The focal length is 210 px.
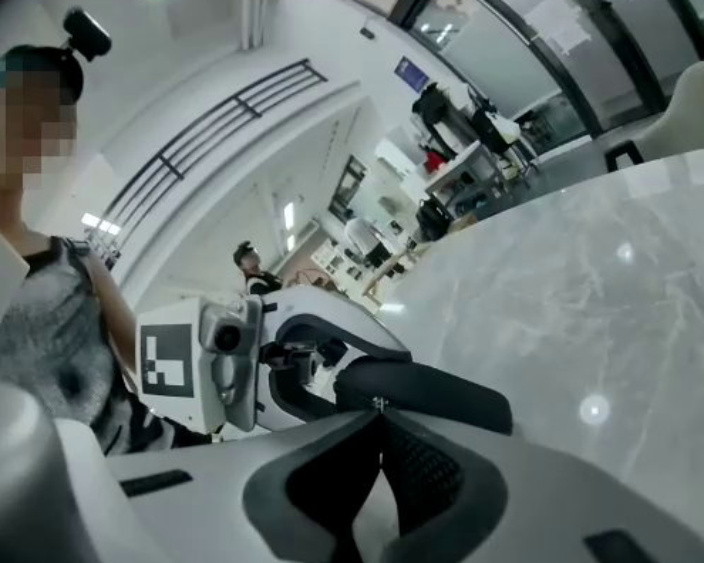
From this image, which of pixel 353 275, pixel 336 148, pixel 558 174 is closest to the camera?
pixel 558 174

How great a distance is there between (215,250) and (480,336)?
13.247 ft

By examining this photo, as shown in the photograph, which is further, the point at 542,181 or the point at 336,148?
the point at 336,148

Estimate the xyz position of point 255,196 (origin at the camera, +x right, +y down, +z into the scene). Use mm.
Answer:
(-1521, -1329, 3235)

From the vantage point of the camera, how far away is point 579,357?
0.123 meters

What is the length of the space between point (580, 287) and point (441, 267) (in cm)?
35.4

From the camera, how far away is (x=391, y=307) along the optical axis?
0.600m

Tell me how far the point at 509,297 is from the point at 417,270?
39.2 cm

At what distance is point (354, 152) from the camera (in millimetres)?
3882

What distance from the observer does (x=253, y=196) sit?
320.5cm

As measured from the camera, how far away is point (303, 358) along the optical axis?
200 millimetres

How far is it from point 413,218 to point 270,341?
379.5cm

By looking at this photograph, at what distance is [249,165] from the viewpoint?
2256 millimetres

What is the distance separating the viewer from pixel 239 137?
86.46 inches

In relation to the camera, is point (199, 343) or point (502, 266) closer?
point (199, 343)

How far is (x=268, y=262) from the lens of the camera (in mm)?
5176

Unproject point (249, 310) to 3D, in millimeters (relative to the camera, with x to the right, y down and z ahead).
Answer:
(-74, 20, 151)
